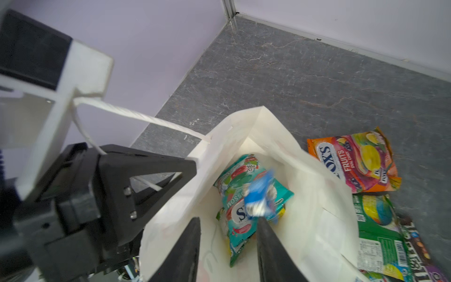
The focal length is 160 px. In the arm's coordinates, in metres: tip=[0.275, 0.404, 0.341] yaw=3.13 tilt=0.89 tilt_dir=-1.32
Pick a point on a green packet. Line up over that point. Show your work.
Green packet: pixel (376, 232)
Going straight down, the gripper lands at: (266, 208)
Error right in the image ~ 0.194 m
Error up in the image ~ -0.035 m
Image right, in the arm's axes = (cos(yaw), sin(yaw)) = (cos(3.13), sin(3.13)) = (-1.000, 0.012)
Image up, in the arm's axes = (-sin(yaw), cos(yaw)) = (-0.012, -1.000)
Move = error right * image right + error up * image up = 0.194 * (-1.000, 0.012) + (-0.035) * (-0.012, -1.000) = (-0.194, 0.037) m
Target = tip + move = (0.275, 0.404) + (-0.194, 0.037) = (0.081, 0.441) m
Distance to move = sqrt((-0.194)**2 + 0.037**2) = 0.197 m
Lined up to begin with (within 0.02 m)? 0.197 >= 0.02, so no
